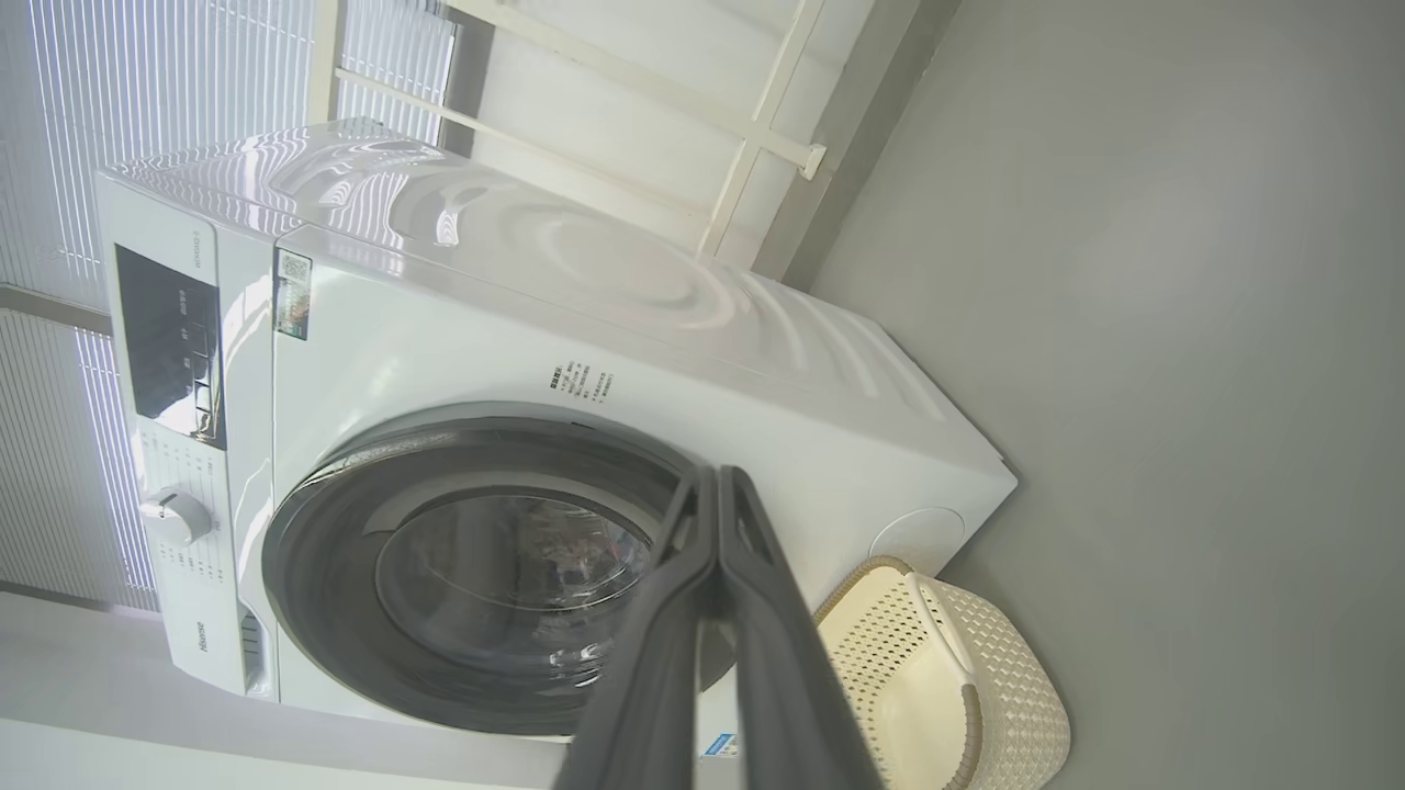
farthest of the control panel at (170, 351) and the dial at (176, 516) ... dial
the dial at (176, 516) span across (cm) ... 5.7
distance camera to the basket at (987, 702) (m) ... 0.409
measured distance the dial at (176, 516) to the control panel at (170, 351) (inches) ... 6.5
